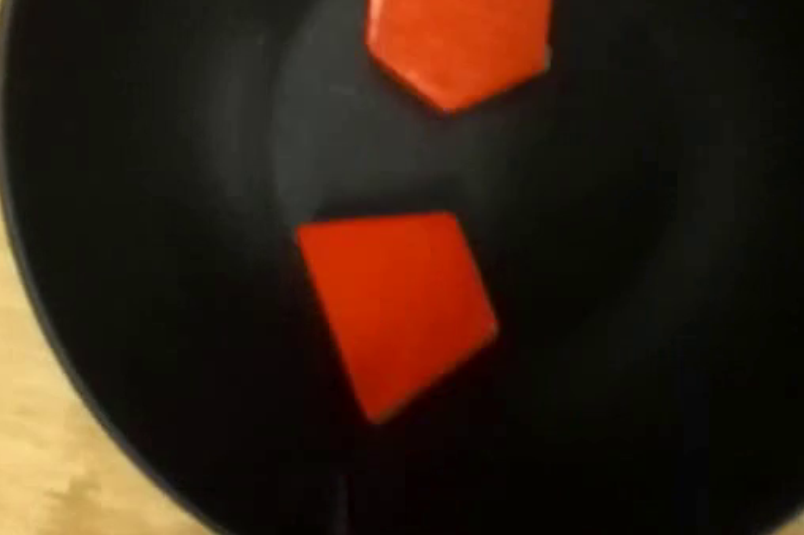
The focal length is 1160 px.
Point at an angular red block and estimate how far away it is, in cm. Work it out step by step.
Position in the image: (396, 274)
Endpoints: (373, 217), (435, 381)
Apparent span = √((435 - 373)² + (381 - 217)²) = 175 px
Physical span ≈ 3.9 cm
Distance = focal length · physical span / apparent span = 1160 · 3.9 / 175 = 25.9 cm
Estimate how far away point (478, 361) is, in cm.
26.7
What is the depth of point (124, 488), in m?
0.275
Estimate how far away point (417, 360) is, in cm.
26.1
